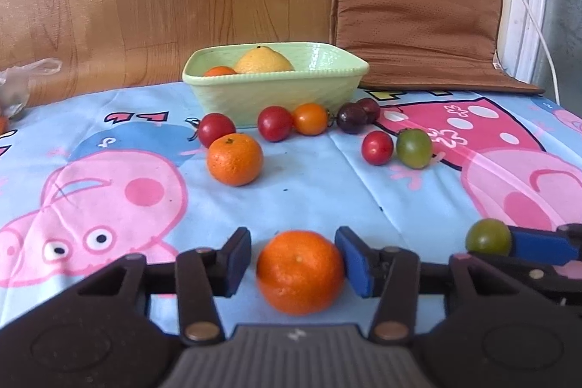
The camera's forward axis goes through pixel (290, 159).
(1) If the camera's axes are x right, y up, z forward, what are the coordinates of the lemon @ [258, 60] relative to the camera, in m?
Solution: -0.035, 0.093, 0.282
